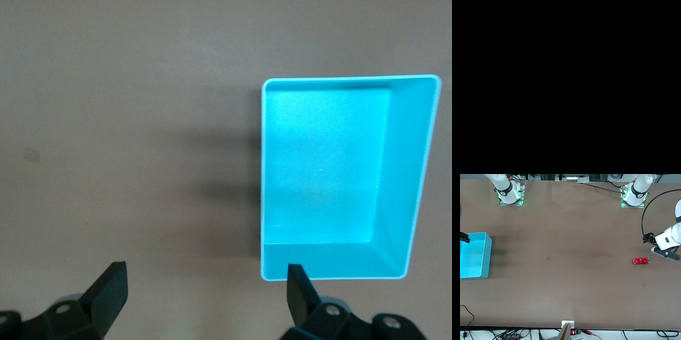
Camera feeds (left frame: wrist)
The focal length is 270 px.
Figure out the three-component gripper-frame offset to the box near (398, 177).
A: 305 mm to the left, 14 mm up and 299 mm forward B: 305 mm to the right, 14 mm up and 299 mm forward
B
